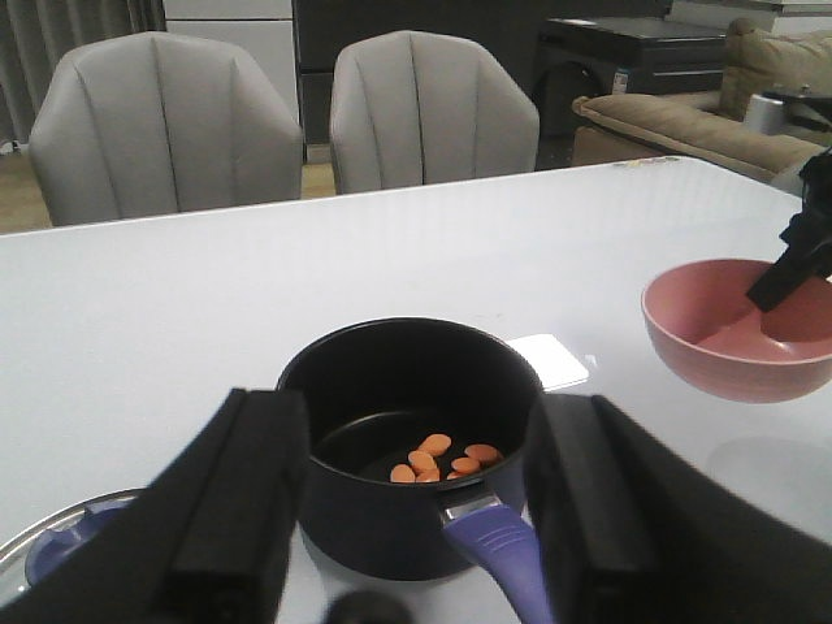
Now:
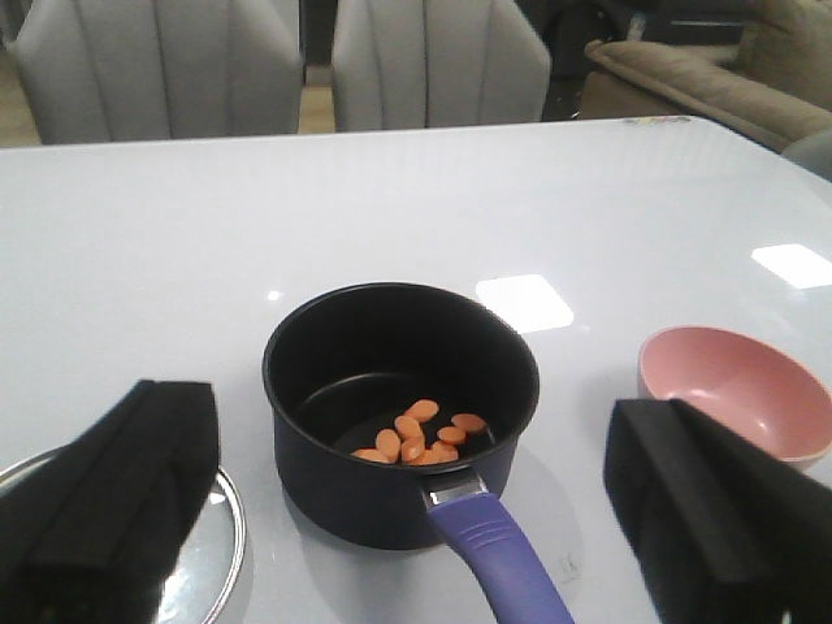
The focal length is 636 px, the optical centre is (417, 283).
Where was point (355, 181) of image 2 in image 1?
[358, 236]
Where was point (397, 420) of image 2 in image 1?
[410, 455]
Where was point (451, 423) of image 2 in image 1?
[465, 454]
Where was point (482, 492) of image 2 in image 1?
[497, 504]
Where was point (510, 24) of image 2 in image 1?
[497, 85]
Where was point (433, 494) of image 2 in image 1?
[448, 510]
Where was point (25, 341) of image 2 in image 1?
[45, 404]
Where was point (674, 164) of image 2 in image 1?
[666, 200]
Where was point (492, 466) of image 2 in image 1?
[504, 482]
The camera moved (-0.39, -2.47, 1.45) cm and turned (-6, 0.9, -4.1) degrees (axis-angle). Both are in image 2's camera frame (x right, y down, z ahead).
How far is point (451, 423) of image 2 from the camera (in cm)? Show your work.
In image 1: (465, 454)
Lens distortion: small
Corrected for the turn = (465, 454) rotated by (6, -0.9, 4.1) degrees = (444, 387)
Shift in y = 387 - 423 = -36 px
Pixels from centre = 387 - 283 = 104 px
Depth = (focal length * move down - pixels from centre * move ahead) / shift = (636 * (-2.47) - 104 * 1.45) / (-36) = (-1570.92 - 150.8) / (-36) = -1721.72 / (-36) = 47.8 cm
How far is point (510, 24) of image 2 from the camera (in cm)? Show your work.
In image 1: (497, 85)
Lens distortion: small
Corrected for the turn = (497, 85) rotated by (6, -0.9, 4.1) degrees = (507, 16)
Shift in y = 16 - 24 = -8 px, too small to triangulate
Depth ≈ 133.7 cm
